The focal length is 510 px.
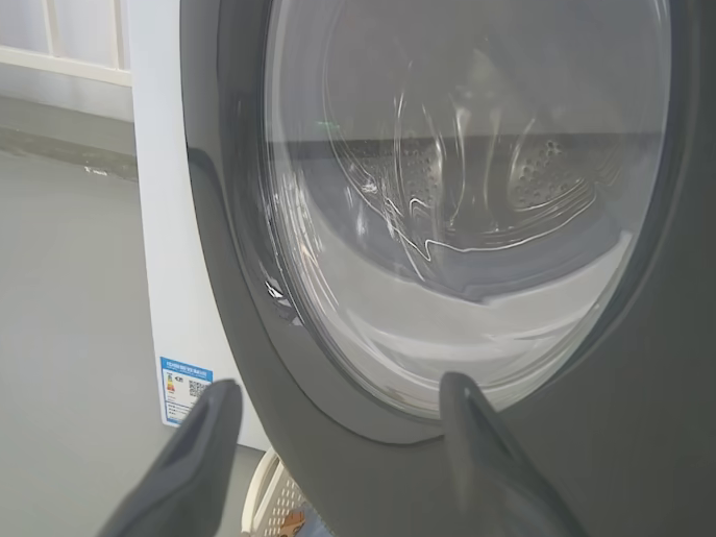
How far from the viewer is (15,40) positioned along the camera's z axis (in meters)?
1.43

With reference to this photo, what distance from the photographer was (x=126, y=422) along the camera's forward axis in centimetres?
67.8

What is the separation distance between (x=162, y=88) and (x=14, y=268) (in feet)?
2.37

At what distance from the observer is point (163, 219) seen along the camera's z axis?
0.52 m

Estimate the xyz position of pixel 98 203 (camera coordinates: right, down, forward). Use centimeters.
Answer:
(-63.0, -15.4, 126.2)

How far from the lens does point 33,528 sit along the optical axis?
524mm

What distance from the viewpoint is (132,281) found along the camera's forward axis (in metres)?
0.99

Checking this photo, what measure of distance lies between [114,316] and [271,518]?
548mm

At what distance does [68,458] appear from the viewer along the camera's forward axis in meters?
0.61

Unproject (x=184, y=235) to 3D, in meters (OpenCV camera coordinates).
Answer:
(-0.173, -0.032, 0.518)

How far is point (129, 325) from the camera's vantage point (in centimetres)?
86.7

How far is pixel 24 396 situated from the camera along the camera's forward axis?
69.1 cm

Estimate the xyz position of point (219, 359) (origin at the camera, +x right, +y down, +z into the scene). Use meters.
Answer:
(-0.160, 0.106, 0.581)

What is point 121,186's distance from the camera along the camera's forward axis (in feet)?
4.51
